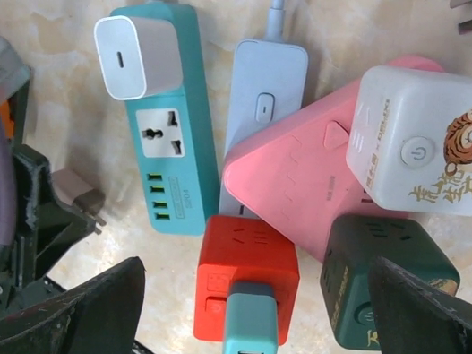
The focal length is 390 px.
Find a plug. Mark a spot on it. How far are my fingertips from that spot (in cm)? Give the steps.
Where the fingertips would meet: at (256, 264), depth: about 14.9 cm
Plug: at (136, 39), depth: about 20.2 cm
Ahead = object depth - fingertip depth = 20.2 - 14.9 = 5.3 cm
Right of the fingertips: about -6.5 cm
Down from the fingertips: about -11.0 cm
Total distance = sqrt(ahead^2 + right^2 + down^2) = sqrt(5.3^2 + (-6.5)^2 + (-11.0)^2) = 13.8 cm
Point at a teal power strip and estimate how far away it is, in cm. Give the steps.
Location: (170, 114)
Edges: (130, 125), (210, 113)
Span in pixels = sqrt((210 - 130)^2 + (125 - 113)^2) = 81 px
True span: about 5.7 cm
Depth = focal length * true span / span in pixels = 390 * 5.7 / 81 = 27.4 cm
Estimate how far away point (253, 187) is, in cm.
22.7
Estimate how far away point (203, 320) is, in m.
0.234
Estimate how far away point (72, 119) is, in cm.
32.5
